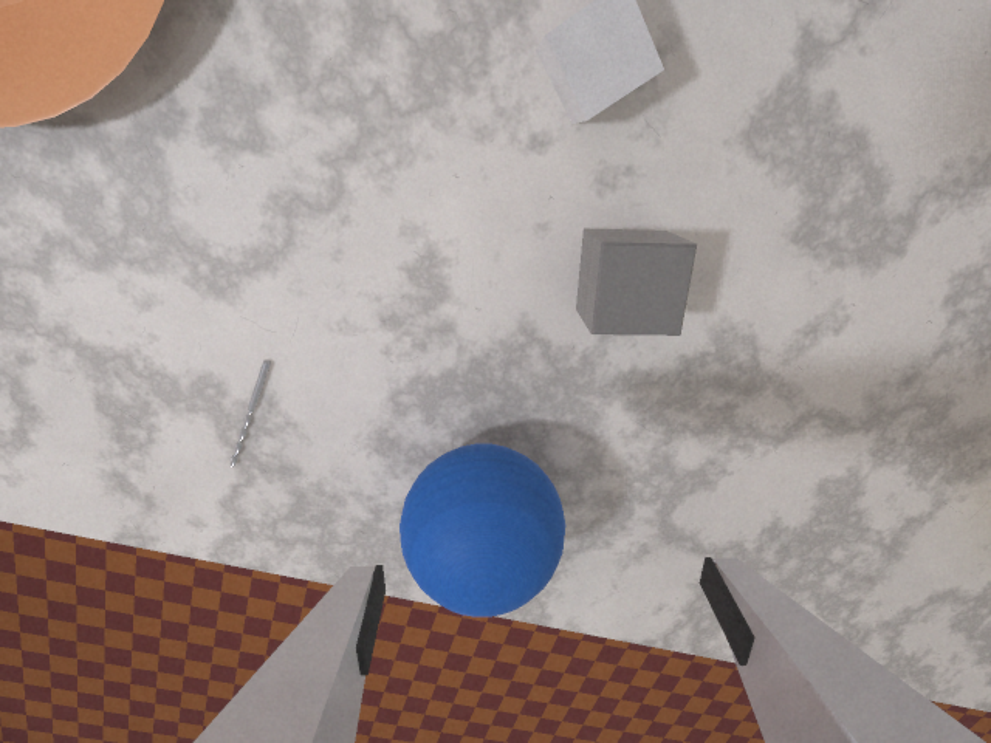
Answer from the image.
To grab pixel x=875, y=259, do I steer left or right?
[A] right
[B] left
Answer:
[A] right
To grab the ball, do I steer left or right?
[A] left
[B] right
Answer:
[A] left
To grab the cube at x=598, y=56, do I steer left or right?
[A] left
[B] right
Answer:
[B] right
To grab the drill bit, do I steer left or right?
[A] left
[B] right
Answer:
[A] left
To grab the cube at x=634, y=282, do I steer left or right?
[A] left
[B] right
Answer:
[B] right
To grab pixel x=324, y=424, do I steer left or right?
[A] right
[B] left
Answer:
[B] left
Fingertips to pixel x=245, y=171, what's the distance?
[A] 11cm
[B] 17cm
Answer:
[B] 17cm
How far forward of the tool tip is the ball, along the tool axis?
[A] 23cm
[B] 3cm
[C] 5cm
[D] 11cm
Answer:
[C] 5cm
